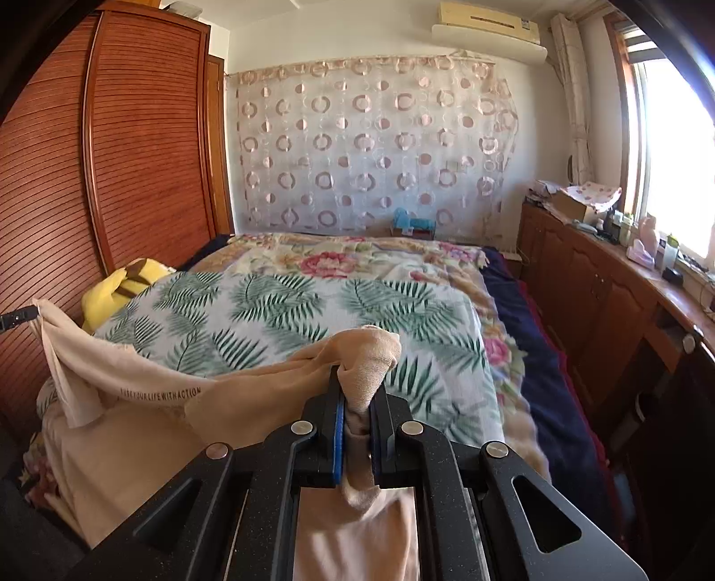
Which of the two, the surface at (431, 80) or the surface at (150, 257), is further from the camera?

the surface at (431, 80)

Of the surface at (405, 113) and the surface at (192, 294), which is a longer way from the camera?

the surface at (405, 113)

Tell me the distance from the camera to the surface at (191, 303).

approx. 14.5 inches

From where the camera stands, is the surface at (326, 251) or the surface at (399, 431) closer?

the surface at (399, 431)

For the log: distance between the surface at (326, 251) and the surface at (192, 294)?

approx. 37.1 inches

